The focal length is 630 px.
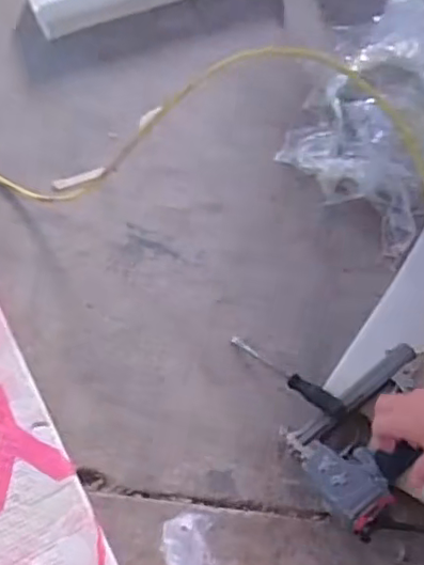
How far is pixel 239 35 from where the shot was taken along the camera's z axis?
1114mm

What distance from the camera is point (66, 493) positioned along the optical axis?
2.157 feet

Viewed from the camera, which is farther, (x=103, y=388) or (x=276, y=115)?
(x=276, y=115)

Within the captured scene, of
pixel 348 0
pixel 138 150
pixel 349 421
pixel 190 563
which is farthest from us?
pixel 348 0

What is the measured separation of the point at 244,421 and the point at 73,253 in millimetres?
326

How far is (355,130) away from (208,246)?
278mm

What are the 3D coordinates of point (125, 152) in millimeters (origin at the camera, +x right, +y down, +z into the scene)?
(-124, -184, 919)

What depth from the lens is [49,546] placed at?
24.69 inches

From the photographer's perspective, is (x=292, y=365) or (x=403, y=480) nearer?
(x=403, y=480)

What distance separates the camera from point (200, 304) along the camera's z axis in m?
0.81

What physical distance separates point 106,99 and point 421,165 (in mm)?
499

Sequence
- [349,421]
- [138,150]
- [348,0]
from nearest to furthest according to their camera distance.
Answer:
1. [349,421]
2. [138,150]
3. [348,0]

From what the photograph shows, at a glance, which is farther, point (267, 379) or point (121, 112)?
point (121, 112)

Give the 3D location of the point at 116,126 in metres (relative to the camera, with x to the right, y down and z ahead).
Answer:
(-0.146, -0.236, 0.986)

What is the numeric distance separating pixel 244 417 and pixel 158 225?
0.998 ft

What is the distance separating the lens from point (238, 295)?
818 millimetres

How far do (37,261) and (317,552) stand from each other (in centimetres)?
50.3

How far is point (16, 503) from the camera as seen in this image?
0.65 meters

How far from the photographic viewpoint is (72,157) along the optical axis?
3.243ft

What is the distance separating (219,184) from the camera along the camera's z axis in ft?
2.99

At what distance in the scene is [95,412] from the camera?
72.0 centimetres

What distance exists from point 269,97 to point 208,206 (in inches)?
8.72

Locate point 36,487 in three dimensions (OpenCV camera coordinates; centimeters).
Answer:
(-18.8, 22.1, 66.2)
